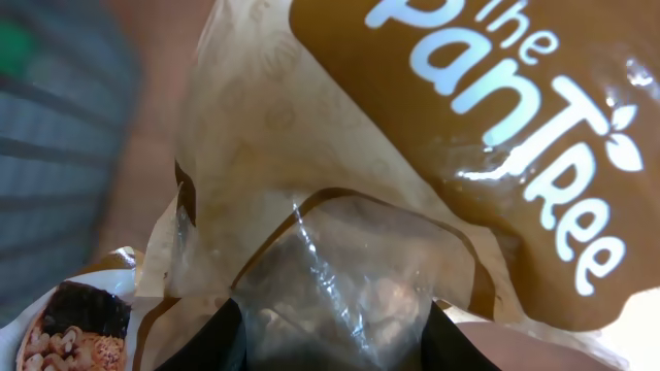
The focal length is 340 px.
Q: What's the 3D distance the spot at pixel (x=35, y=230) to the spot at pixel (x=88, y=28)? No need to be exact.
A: 9 in
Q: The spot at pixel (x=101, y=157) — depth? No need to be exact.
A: 14 in
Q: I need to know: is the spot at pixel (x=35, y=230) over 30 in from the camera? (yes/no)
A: No
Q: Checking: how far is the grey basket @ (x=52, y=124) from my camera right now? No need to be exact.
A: 14 in
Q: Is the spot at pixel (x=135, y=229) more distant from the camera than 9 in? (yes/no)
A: Yes
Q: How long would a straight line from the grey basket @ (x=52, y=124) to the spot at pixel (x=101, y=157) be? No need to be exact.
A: 2 in
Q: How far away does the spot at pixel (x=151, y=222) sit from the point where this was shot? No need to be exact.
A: 16 in
